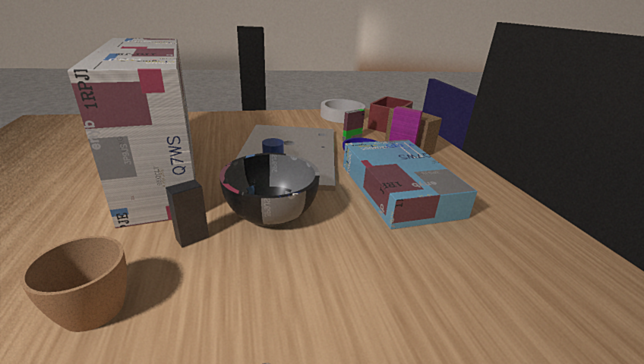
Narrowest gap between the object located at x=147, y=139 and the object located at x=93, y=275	7.4 cm
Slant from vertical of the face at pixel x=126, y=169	0 deg
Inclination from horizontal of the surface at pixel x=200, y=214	90 deg
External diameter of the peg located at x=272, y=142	3.0 cm
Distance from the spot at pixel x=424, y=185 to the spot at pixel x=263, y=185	18.4 cm
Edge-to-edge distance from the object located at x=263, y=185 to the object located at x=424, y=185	6.7 cm
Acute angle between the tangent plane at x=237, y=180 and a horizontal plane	73 deg
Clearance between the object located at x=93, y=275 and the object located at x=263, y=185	9.8 cm
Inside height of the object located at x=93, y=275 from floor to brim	3.8 cm
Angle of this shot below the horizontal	29 deg
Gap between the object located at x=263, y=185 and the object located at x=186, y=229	2.2 cm
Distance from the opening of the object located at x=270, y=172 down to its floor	4.6 cm
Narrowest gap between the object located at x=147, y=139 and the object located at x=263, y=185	2.6 cm
